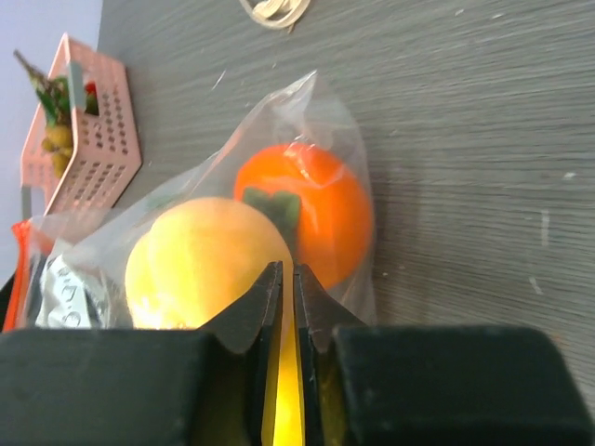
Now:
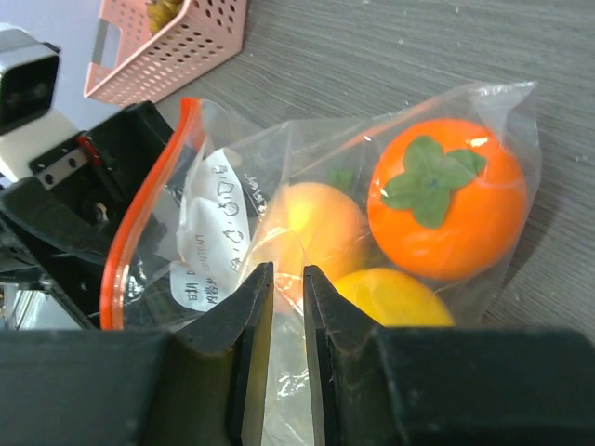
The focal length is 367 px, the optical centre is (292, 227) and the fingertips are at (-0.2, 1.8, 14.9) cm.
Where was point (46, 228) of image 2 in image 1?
out of view
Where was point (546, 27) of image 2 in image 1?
[333, 52]
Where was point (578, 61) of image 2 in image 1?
[362, 66]
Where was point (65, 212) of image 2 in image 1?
out of view
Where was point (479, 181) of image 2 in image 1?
[311, 186]
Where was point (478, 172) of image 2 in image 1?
[306, 178]
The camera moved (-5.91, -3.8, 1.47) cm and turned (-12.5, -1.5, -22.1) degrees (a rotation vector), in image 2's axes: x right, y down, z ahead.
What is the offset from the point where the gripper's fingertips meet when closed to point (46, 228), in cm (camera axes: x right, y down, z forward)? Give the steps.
Match in image 1: out of view, so can't triangulate
Depth by eye ≈ 16.9 cm
Right of the camera ≈ -11.5 cm
Down from the camera ≈ 0.0 cm
Offset = (right, down, depth) - fingertips = (-11.5, 0.0, 16.9) - (-0.2, 1.8, 14.9) = (-11.3, -1.8, 2.0) cm
Between the fingers? no
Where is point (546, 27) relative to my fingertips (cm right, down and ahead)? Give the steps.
Match in image 1: (333, 52)
Lens distortion: small
With the camera's turn undone = (333, 52) rotated by (12.5, 1.5, 22.1) degrees = (437, -23)
Shift in x = 437 - 546 = -109 px
Pixels from centre = 437 - 292 = 145 px
Depth = (focal length * move right - pixels from centre * move ahead) / shift = (367 * (-5.91) - 145 * 1.47) / (-109) = (-2168.97 - 213.15) / (-109) = -2382.12 / (-109) = 21.9 cm
Right of the camera ≈ 15.4 cm
Down from the camera ≈ -12.2 cm
Offset = (right, down, depth) - fingertips = (15.4, -12.2, 21.9) - (-0.2, 1.8, 14.9) = (15.6, -14.0, 7.0) cm
Between the fingers? no
